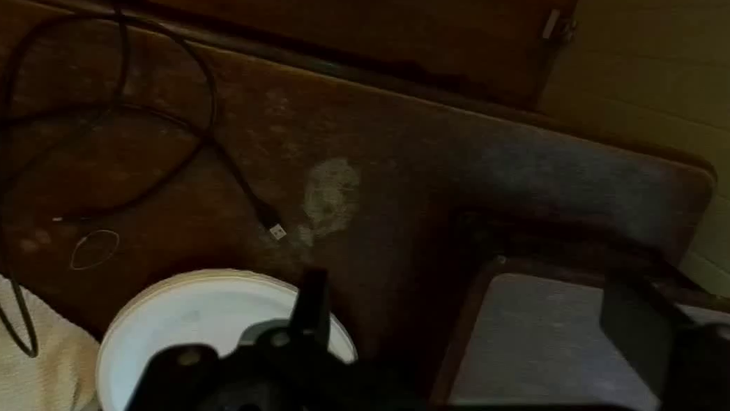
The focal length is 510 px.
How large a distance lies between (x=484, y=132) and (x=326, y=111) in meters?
0.147

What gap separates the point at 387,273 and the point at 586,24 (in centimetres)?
103.7

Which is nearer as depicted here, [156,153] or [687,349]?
[687,349]

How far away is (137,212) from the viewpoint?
1.584 ft

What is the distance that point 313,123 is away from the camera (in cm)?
46.7

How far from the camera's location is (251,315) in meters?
0.504

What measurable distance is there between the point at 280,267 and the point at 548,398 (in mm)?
284

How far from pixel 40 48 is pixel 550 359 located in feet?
1.658

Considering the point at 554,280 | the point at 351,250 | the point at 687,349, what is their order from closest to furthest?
the point at 687,349, the point at 554,280, the point at 351,250

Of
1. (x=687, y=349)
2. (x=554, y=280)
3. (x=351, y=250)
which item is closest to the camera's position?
(x=687, y=349)

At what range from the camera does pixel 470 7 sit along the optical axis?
128.9 centimetres

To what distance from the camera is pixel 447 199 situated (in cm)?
50.2

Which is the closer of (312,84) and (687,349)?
(687,349)

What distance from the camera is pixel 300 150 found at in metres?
0.475

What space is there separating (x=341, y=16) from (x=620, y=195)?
94.6 centimetres

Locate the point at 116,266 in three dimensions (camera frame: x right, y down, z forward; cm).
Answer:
(-24.1, 5.9, 49.9)

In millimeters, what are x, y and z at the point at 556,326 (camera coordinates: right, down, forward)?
(166, 105, 436)

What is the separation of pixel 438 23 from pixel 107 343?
3.595ft

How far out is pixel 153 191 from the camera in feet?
1.564

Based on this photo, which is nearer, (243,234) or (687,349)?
(687,349)

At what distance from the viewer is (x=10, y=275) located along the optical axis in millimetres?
480

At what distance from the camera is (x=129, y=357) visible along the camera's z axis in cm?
48.9

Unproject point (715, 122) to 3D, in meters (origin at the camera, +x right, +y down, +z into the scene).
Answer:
(0.546, -0.129, 0.796)
